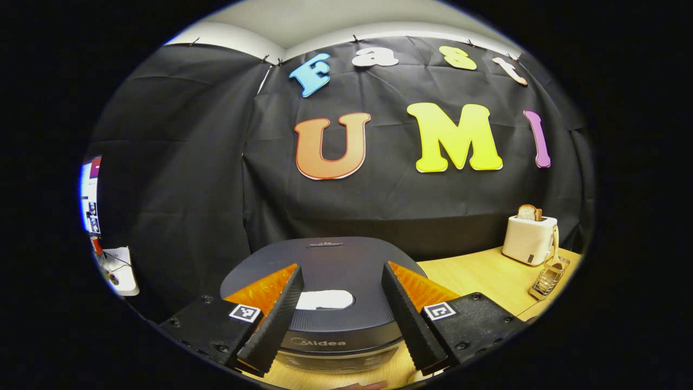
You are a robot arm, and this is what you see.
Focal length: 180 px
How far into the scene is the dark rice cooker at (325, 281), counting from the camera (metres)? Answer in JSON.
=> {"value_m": 0.149}
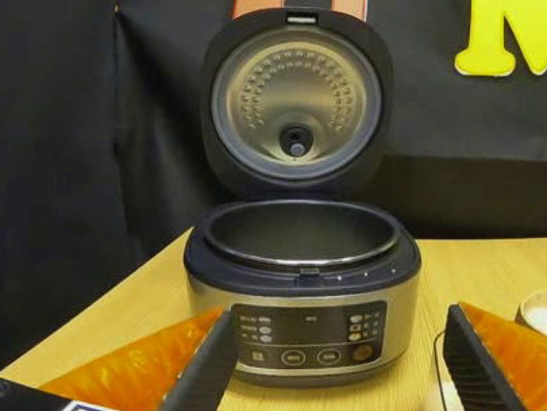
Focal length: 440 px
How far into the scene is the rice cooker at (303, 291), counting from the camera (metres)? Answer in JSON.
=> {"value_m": 0.317}
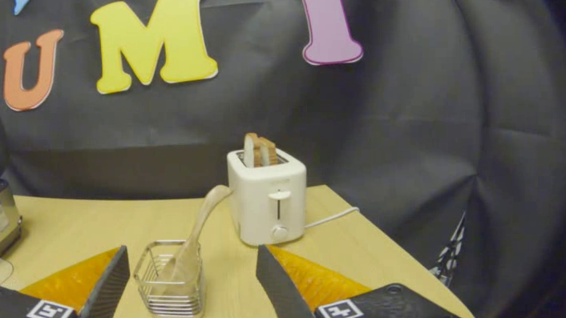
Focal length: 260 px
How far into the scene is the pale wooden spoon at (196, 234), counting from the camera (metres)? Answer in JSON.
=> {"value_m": 0.313}
